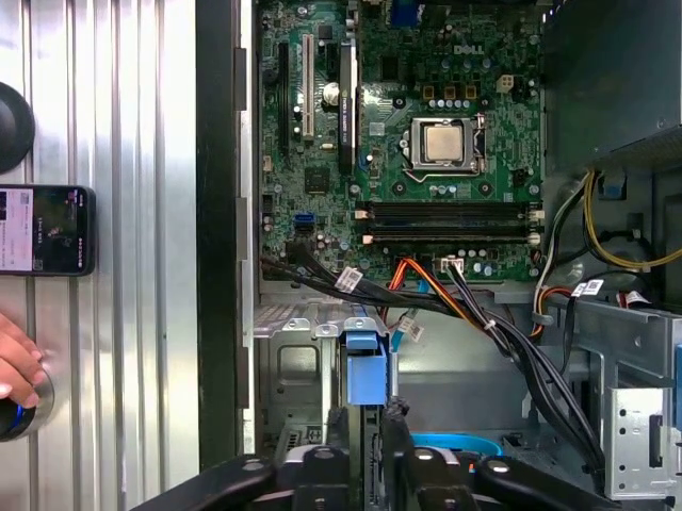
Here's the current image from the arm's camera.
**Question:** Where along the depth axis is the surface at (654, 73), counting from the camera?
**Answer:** 0.246 meters.

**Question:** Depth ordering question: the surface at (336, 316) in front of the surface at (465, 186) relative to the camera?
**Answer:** Yes.

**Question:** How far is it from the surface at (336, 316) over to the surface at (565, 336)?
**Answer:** 0.173 meters.

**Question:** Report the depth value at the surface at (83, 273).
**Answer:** 0.368 meters.

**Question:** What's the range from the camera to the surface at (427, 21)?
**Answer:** 0.364 meters.

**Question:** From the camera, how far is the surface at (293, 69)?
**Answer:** 0.361 meters.

